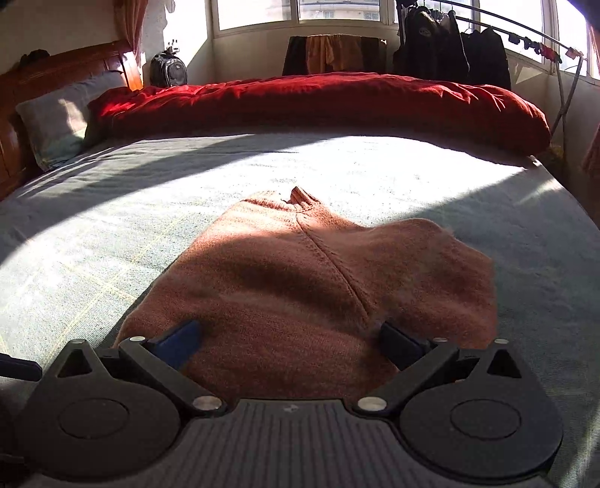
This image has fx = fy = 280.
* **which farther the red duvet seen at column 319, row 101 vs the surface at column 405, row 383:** the red duvet seen at column 319, row 101
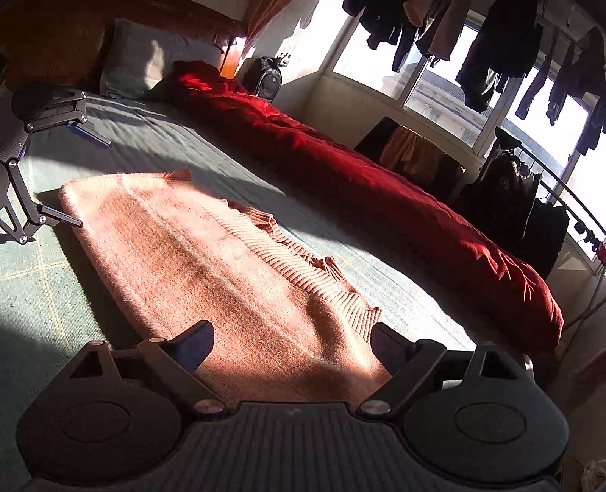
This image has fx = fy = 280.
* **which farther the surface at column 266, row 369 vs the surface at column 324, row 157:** the surface at column 324, row 157
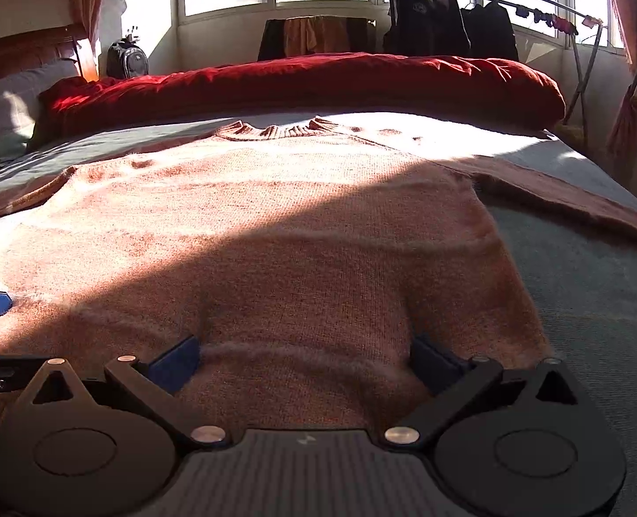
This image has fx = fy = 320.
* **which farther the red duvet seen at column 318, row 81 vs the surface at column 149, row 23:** the surface at column 149, row 23
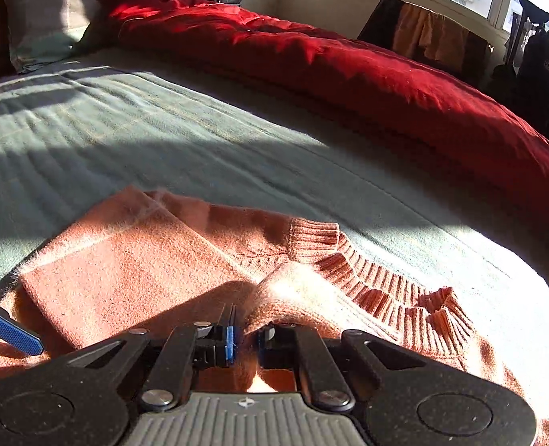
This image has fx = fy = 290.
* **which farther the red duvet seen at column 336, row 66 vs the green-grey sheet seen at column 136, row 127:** the red duvet
